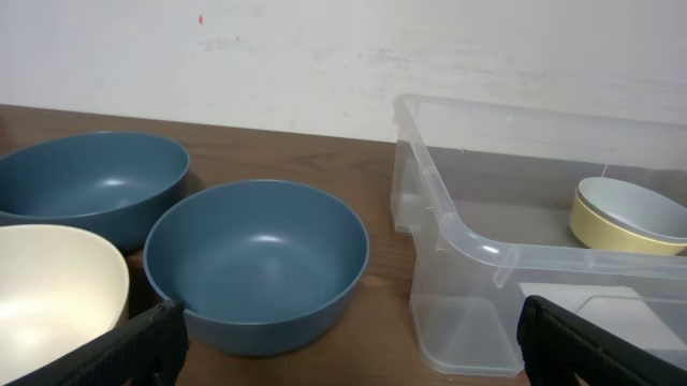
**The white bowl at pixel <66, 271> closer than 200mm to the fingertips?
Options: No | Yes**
No

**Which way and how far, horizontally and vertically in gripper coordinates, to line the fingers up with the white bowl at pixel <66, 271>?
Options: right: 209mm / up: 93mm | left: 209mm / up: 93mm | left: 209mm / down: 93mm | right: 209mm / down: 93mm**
left: 209mm / down: 93mm

